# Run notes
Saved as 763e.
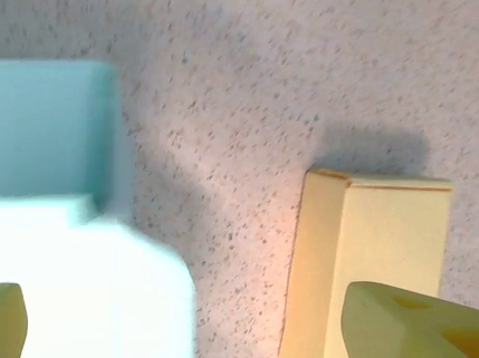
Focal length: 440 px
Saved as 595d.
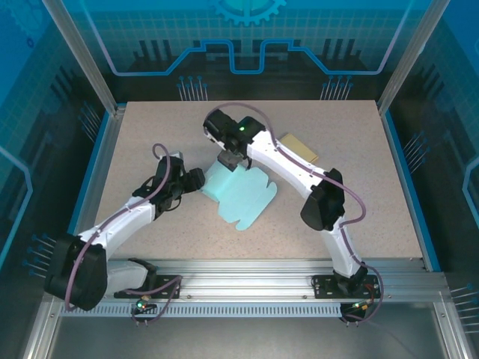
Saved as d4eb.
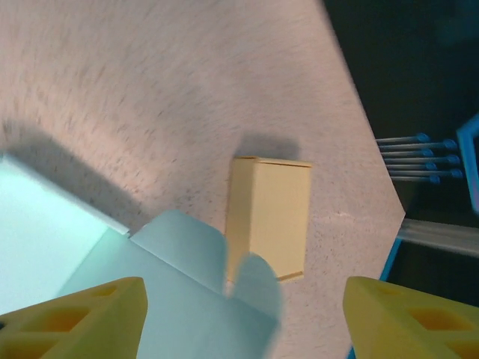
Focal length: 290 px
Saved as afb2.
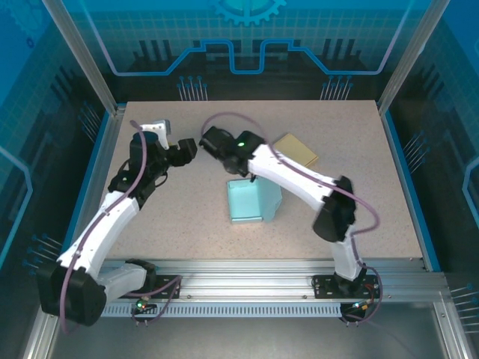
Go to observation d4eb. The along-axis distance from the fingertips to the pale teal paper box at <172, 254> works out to 3.9 inches.
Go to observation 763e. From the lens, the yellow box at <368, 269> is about 11.5 inches away.
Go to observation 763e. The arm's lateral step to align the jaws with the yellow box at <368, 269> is 5.0 inches right.
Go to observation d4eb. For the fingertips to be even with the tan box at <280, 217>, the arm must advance 9.2 inches.
